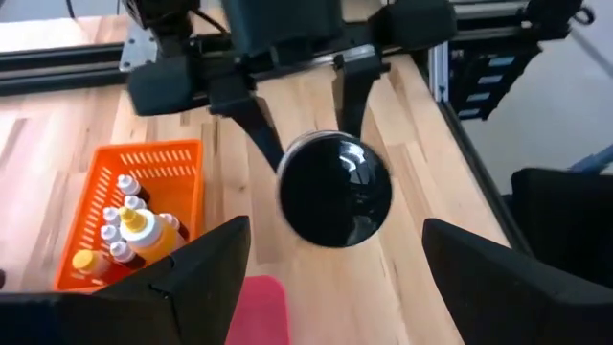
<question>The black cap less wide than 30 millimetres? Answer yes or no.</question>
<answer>no</answer>
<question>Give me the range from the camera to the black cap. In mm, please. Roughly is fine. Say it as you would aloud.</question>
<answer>one hundred seventeen millimetres</answer>
